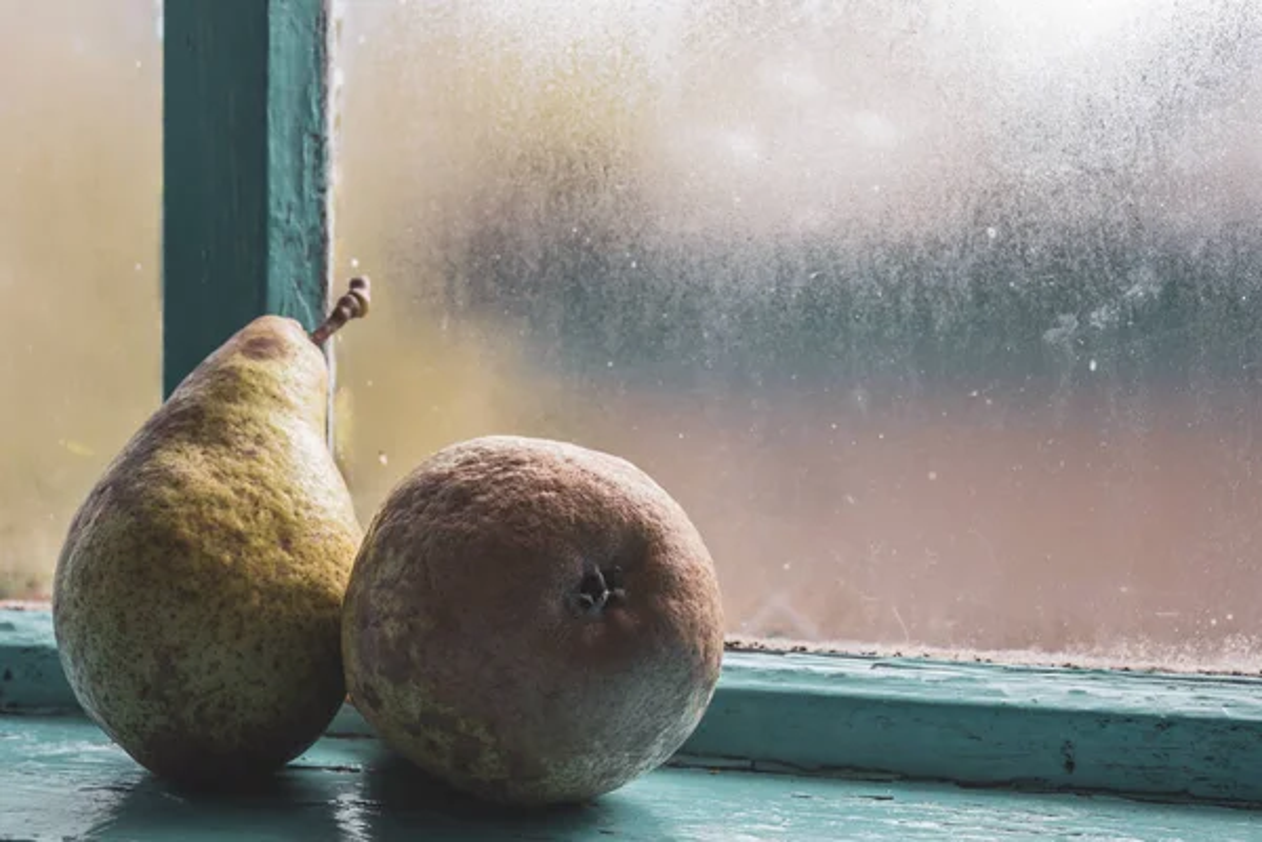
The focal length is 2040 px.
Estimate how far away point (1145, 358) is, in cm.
53.1
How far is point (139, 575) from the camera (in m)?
0.424
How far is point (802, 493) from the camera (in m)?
0.553
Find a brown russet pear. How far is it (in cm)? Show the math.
Position in the image: (217, 565)
Edge pixels: (167, 775), (276, 316)
Apparent span = √((276 − 167)² + (775 − 316)²) = 472 px
Actual span ≈ 10.0 cm
Depth = focal length × actual span / apparent span = 2040 × 10.0 / 472 = 43.2 cm
